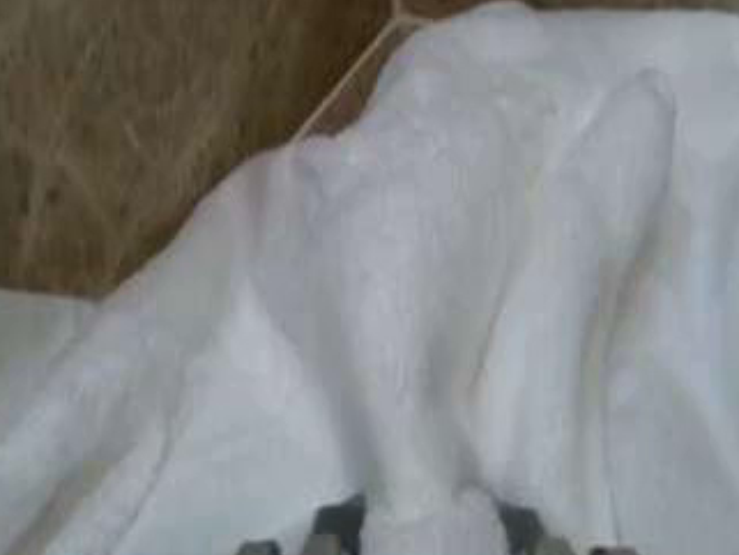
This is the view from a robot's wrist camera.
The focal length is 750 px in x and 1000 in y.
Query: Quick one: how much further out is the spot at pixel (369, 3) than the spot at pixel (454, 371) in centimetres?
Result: About 20.4 cm
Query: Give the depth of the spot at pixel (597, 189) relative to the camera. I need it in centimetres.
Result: About 26.4 cm
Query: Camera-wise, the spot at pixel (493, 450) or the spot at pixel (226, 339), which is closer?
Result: The spot at pixel (493, 450)
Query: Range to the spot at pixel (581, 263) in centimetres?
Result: About 24.4 cm
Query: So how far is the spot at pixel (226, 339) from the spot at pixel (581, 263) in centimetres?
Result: About 11.8 cm
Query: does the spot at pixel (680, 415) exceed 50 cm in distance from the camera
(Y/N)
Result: N
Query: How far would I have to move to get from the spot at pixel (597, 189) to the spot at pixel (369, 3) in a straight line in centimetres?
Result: About 20.5 cm
